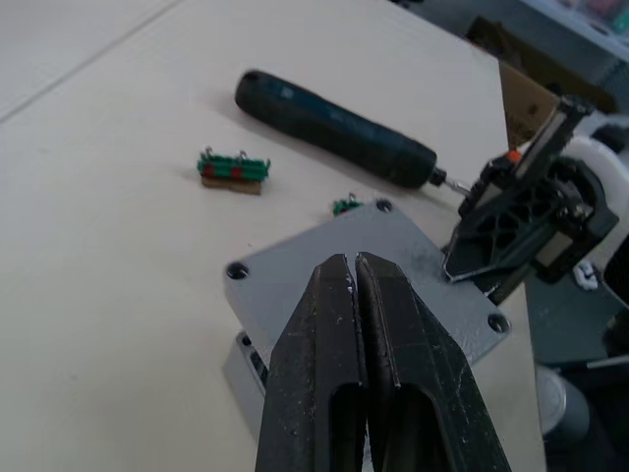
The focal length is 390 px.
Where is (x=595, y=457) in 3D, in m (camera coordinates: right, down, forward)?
(0.258, 0.207, 0.354)

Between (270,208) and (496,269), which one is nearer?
(496,269)

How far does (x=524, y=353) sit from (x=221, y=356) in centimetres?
21.5

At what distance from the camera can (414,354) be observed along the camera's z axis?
2.40 inches

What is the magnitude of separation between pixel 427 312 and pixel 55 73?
1.027ft

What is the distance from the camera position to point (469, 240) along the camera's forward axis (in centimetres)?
15.4

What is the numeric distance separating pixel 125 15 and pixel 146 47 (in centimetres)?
4.8

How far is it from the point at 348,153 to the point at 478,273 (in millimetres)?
187

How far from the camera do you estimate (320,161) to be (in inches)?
12.37

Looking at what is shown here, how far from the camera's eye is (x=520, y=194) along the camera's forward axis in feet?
0.553

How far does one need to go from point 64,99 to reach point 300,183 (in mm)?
171

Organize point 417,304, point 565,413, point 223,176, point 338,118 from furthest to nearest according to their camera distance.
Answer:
point 565,413, point 338,118, point 223,176, point 417,304

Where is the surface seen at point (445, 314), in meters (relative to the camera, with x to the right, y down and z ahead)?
(0.046, 0.028, 0.136)

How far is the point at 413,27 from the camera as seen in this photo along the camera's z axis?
1.869 ft

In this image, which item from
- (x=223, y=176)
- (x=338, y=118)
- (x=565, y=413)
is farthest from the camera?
(x=565, y=413)

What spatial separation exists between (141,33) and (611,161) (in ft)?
1.166

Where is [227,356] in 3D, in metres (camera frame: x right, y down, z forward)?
(-0.045, 0.063, 0.198)

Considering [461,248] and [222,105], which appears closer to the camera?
[461,248]

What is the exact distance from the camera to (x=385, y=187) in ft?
1.067

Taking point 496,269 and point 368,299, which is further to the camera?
point 496,269

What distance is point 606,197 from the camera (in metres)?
0.177

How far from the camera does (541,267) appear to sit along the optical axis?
179 millimetres

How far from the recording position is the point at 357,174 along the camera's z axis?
0.321m
